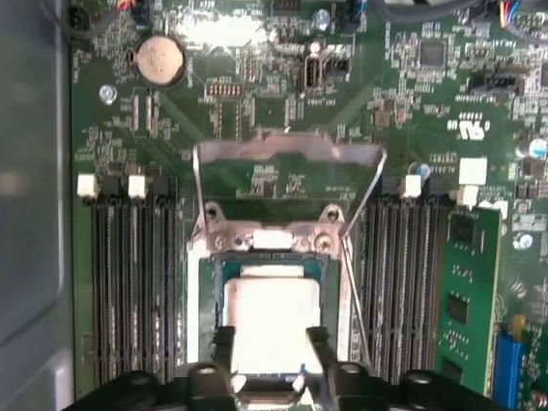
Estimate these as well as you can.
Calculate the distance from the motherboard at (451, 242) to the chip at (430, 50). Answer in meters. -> 0.088 m
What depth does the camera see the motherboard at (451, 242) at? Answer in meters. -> 0.169 m
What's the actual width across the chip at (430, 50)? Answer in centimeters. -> 1.2 cm
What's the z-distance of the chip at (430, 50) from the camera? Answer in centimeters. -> 17.5 cm
